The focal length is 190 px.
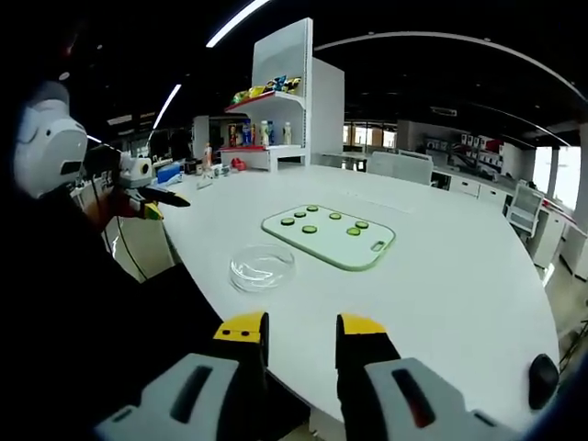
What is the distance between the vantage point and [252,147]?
1217mm

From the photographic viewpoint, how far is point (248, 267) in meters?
0.320

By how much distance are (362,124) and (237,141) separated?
5059 mm

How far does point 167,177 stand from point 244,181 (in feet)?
2.407

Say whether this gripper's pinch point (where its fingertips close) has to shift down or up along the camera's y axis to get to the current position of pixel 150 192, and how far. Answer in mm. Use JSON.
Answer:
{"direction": "up", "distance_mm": 125}

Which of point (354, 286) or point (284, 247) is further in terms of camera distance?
point (284, 247)

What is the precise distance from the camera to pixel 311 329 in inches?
8.26

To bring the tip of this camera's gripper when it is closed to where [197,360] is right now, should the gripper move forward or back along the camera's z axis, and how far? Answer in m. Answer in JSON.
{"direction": "back", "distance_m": 0.078}

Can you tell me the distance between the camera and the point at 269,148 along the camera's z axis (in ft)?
3.797

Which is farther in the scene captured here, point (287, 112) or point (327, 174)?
point (287, 112)

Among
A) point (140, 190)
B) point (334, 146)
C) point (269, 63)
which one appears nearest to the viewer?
point (140, 190)

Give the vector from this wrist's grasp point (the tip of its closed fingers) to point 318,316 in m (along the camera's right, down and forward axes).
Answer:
(0.006, 0.067, 0.101)

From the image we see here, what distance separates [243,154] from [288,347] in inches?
54.07

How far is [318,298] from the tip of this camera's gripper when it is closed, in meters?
0.143

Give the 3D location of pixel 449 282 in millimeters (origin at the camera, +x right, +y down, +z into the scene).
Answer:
(256, 108, 261)

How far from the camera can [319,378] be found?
14.8cm

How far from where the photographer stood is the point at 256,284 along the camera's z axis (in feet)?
0.928

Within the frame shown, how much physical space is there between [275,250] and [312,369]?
0.800 feet

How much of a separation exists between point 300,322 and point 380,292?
5.06 inches

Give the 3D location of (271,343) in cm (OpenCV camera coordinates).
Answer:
(-3.8, 14.0, 18.9)

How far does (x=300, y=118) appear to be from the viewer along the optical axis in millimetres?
1305

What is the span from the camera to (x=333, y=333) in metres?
0.203

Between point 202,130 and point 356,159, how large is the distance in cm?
542.1

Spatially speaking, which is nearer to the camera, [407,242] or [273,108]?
[407,242]

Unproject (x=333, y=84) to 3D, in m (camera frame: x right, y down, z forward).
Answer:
(0.551, -2.589, 2.962)

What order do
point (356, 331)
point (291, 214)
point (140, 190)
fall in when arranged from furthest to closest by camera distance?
1. point (291, 214)
2. point (140, 190)
3. point (356, 331)

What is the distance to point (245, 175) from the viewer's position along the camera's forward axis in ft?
3.659
